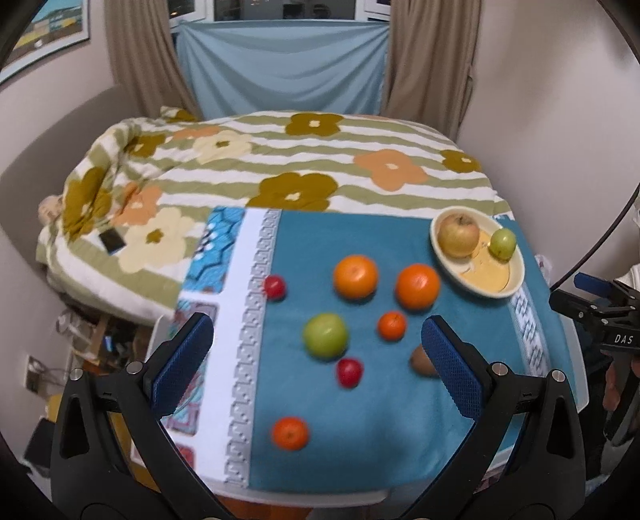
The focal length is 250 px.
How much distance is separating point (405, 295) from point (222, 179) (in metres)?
0.758

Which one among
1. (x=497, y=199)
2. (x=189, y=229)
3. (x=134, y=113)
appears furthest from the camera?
(x=134, y=113)

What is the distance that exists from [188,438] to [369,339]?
258 mm

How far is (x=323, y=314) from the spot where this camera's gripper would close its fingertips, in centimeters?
14.4

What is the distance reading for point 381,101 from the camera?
134.3 cm

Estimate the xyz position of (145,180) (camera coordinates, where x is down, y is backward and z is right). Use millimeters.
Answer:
(-269, -812, -717)

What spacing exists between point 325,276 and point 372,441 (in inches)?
9.22

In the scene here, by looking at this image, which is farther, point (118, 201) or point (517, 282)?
point (118, 201)

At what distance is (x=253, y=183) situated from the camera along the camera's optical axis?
31.83 inches

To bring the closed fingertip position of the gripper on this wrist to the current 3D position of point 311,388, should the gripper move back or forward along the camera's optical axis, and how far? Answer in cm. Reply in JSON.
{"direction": "forward", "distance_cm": 11.8}

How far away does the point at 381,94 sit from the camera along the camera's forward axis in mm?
1321

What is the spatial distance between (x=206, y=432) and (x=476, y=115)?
65.94 inches

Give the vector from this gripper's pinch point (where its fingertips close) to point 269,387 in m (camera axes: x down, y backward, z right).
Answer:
(0.130, -0.115, -0.056)

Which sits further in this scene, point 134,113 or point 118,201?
point 134,113

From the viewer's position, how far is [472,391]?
0.195ft

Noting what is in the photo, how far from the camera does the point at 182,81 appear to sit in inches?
44.20

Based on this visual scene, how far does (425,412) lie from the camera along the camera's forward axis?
0.222 meters

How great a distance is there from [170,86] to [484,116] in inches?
75.09

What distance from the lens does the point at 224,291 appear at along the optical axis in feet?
1.069

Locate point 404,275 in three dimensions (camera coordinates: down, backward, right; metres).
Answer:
(0.040, -0.308, 0.113)

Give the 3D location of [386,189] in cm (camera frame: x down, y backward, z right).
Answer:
(-19.0, -81.0, 23.4)

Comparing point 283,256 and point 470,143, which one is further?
point 470,143

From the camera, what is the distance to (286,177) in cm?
82.1

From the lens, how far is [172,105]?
1.249m

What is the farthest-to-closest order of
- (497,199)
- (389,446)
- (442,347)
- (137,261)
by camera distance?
(497,199), (137,261), (389,446), (442,347)

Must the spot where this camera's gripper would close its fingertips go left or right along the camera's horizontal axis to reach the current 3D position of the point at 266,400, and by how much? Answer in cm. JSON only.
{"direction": "left", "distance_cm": 5.9}

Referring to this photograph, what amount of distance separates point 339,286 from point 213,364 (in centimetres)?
19.0
